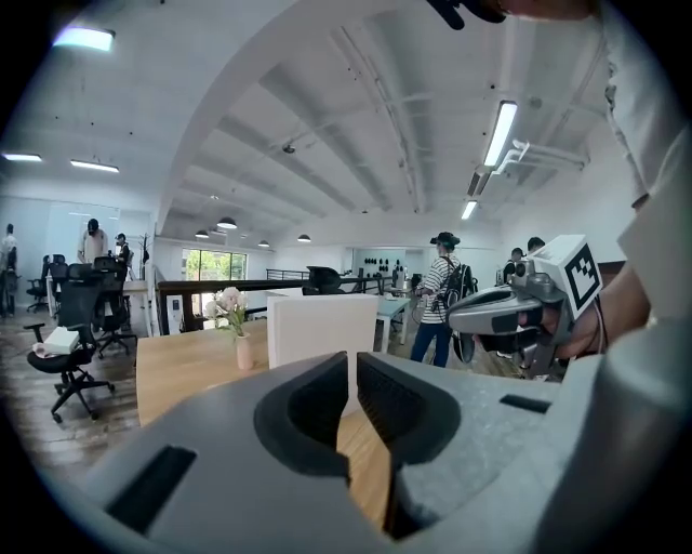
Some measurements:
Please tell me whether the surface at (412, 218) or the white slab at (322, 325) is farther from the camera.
the surface at (412, 218)
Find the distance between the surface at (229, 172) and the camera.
3.32 metres
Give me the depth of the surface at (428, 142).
2.29 metres
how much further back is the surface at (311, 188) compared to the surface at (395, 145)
2.10 metres
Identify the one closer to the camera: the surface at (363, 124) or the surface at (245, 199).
the surface at (363, 124)
